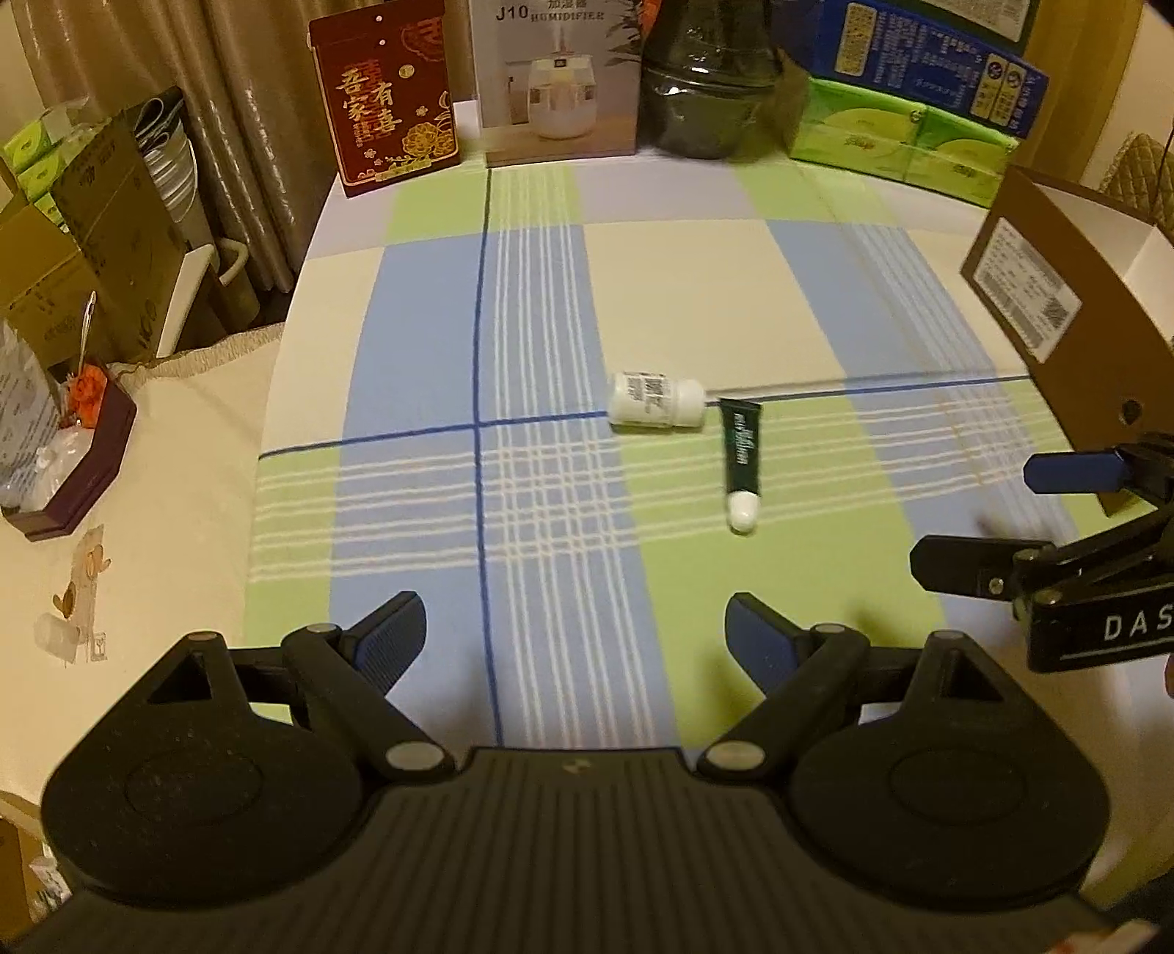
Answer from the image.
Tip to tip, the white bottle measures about 5.0 centimeters.
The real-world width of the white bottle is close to 2.8 centimeters.
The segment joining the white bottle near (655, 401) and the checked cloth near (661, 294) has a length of 10.4 centimeters.
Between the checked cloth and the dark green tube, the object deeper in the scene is the checked cloth.
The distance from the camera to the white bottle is 26.5 centimeters.
